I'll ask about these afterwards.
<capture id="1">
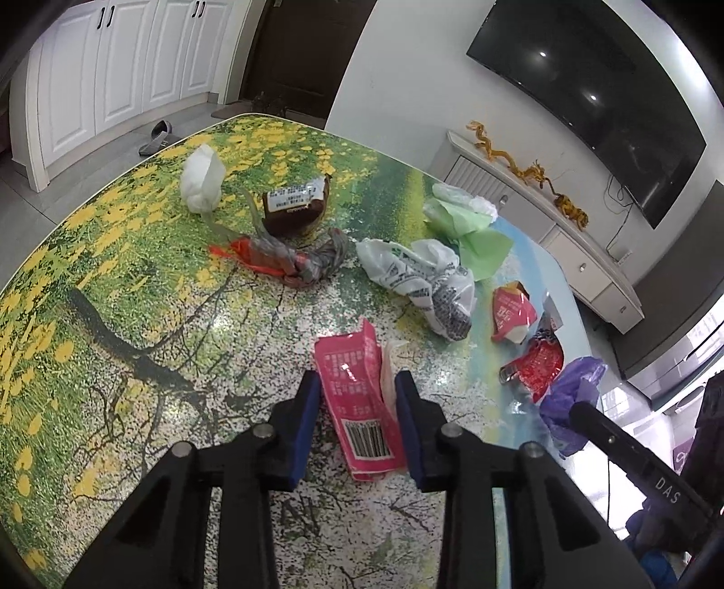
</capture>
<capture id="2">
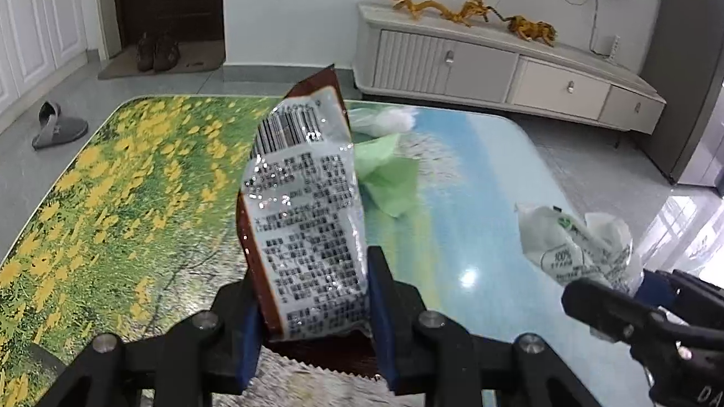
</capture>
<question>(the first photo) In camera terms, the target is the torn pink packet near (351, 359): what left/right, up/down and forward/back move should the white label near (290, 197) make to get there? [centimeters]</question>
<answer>right 4.1; down 9.4; back 4.8</answer>
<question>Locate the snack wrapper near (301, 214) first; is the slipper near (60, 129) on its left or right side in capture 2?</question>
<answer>left</answer>
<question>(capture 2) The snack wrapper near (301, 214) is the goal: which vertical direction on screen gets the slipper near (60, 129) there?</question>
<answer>down</answer>
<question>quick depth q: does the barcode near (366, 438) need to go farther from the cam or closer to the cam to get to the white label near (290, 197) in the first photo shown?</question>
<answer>farther</answer>
